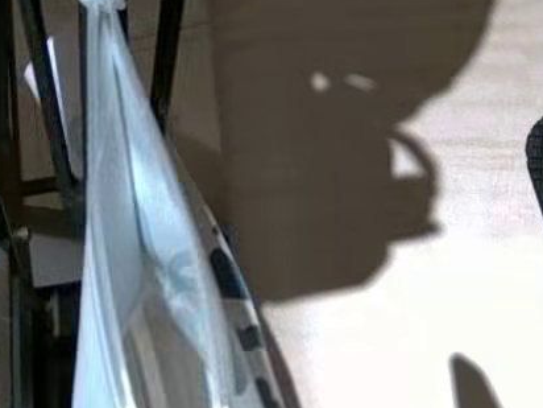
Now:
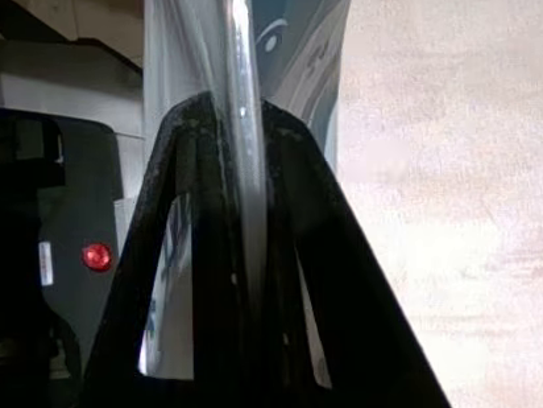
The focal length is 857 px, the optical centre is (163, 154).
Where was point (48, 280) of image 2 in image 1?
out of view
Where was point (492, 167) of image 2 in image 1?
out of view
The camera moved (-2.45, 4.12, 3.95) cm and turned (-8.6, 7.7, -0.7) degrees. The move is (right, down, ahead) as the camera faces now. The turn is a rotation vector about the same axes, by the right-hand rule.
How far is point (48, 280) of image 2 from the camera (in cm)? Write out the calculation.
In image 1: out of view, so can't triangulate
Estimated depth ≈ 82.7 cm
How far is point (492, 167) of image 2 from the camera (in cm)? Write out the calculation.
In image 1: out of view, so can't triangulate
Estimated depth ≈ 28.4 cm
